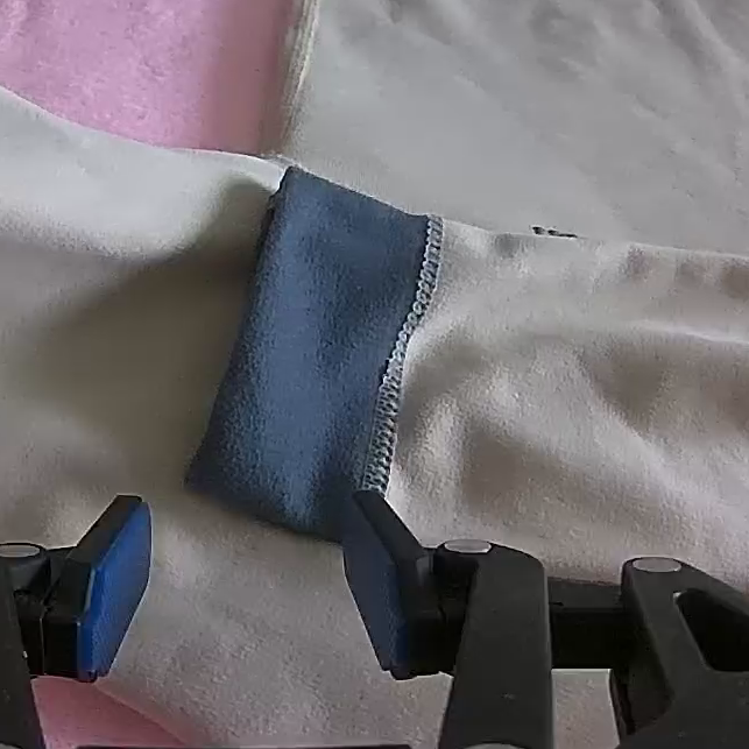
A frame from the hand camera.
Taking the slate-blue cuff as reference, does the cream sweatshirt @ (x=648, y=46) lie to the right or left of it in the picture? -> Right.
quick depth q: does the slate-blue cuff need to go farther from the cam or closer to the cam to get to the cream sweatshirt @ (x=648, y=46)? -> Farther.
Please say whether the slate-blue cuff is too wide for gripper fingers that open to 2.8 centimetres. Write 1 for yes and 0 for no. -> 1
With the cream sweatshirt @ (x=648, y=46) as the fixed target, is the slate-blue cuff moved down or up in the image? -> Up.
